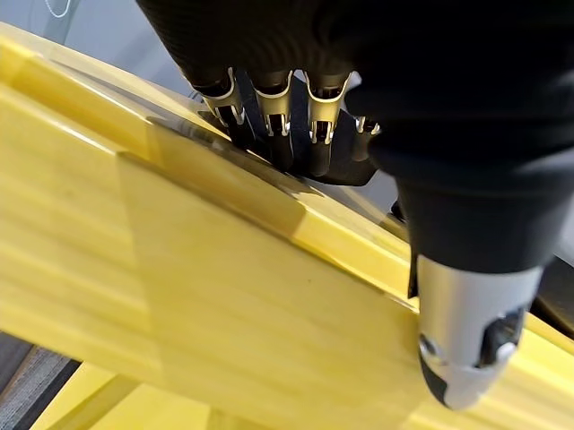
Query: Depth of the surface at <57, 197> from the viewer, in cm? Leave out the unit.
Result: 6.2
Query: what's the real distance the surface at <57, 197> to the surface at <419, 331>
Report lengths in cm. Leave out the unit.
Result: 9.5
Query: how far away is the surface at <282, 62> from the surface at <324, 238>
Report lengths in cm. Leave out the unit.
Result: 4.9
Query: Please tell me the depth of the surface at <324, 238> as seen from the camera. Report lengths in cm. Leave out the unit.
Result: 8.1
Query: 10 cm: is the surface at <262, 325> farther than that from the camera? True or false?
Result: false
Query: Give the depth of the surface at <127, 240> relative to the camera. Report lengths in cm. Leave out the unit.
Result: 6.8
